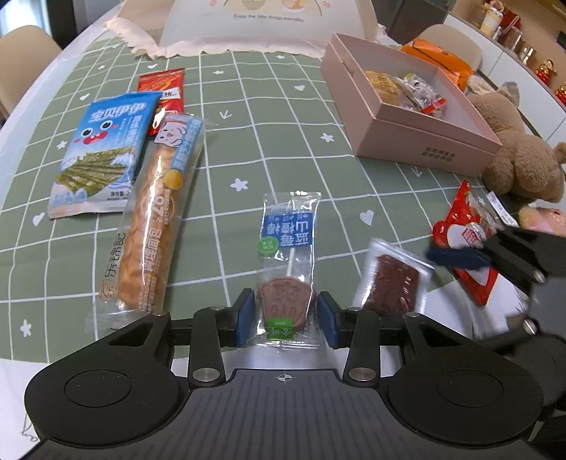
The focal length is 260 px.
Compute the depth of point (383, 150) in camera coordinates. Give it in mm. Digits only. 245
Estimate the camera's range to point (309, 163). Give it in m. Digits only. 0.23
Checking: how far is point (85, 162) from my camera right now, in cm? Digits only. 17
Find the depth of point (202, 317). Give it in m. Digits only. 0.09
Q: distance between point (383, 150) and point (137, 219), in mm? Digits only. 229
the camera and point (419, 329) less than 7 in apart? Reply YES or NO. YES.
